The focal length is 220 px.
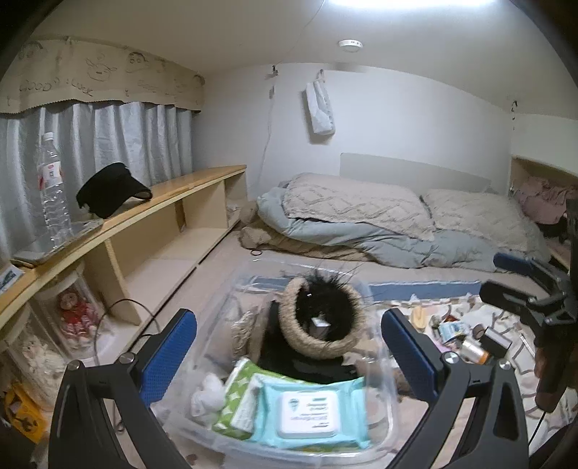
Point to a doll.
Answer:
(76, 314)

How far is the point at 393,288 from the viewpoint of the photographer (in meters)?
0.68

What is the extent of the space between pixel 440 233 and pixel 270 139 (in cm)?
104.4

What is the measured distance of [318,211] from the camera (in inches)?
35.48

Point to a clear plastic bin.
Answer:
[388,415]

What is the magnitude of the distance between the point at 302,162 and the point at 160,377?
4.225 ft

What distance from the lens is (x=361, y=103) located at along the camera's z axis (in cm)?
102.2

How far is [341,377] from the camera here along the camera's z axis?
0.932ft

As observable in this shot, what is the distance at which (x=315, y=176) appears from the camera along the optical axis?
110.8 centimetres

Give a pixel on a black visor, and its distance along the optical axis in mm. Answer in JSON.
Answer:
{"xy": [112, 189], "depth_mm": 395}

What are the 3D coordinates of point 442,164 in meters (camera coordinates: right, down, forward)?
(0.983, -0.518, 1.077)

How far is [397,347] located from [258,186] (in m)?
1.32

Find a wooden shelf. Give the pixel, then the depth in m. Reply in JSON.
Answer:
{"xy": [181, 191], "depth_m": 0.648}

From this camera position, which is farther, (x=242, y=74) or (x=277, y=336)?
(x=242, y=74)

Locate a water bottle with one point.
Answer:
(52, 188)

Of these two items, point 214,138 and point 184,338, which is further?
point 214,138

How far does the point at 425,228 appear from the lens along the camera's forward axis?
836 millimetres

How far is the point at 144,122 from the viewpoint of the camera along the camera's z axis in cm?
72.0

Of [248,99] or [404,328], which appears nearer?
[404,328]

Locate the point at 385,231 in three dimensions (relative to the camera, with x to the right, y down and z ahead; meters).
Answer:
(0.407, -0.062, 0.850)

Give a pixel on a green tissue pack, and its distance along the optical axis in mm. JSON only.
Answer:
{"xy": [238, 393], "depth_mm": 249}

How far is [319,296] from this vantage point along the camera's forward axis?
39.9cm

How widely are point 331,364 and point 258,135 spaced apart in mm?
1240
